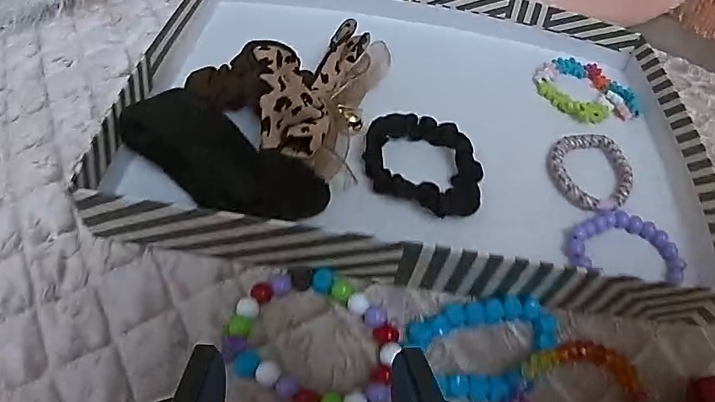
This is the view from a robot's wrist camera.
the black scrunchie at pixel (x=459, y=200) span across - 6 cm
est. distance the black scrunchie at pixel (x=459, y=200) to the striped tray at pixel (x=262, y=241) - 10 cm
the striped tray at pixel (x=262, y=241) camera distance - 21 cm
